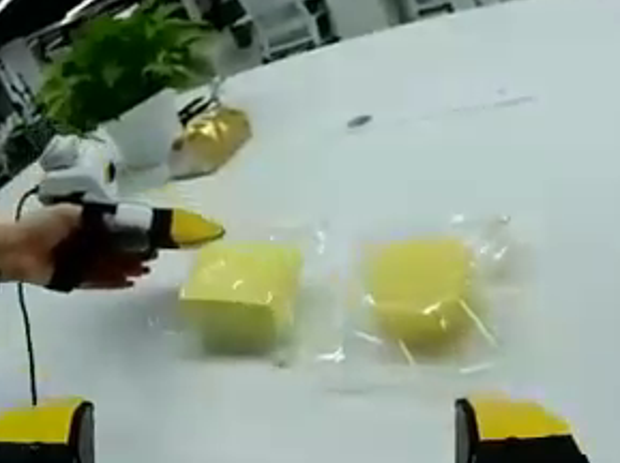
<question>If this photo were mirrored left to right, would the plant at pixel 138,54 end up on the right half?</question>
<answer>Yes.</answer>
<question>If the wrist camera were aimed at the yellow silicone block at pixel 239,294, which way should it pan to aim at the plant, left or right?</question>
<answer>Left.</answer>
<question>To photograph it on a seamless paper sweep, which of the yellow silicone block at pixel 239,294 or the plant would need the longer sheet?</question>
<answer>The plant.</answer>
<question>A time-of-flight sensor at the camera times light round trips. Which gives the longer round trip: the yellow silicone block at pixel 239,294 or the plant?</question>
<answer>The plant.</answer>
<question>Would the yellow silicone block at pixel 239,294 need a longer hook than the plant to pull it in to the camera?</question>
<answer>No.</answer>
